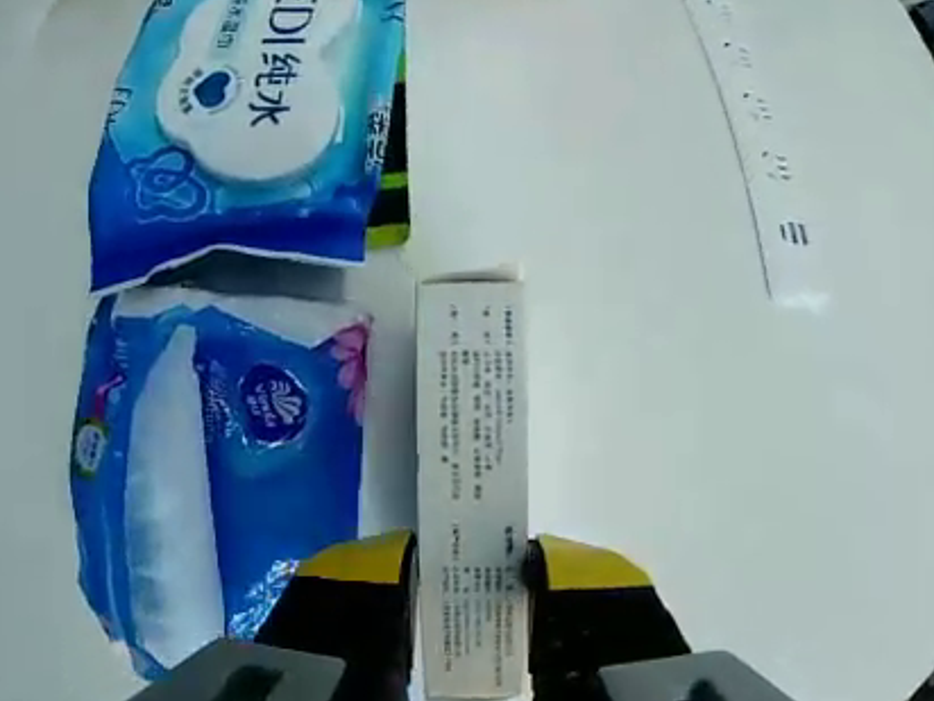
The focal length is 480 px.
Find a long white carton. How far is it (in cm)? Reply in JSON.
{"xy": [474, 479], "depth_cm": 11.0}
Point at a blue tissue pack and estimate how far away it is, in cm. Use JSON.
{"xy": [216, 466], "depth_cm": 9.7}
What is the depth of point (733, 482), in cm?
19.7
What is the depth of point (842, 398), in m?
0.22
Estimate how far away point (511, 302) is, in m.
0.12
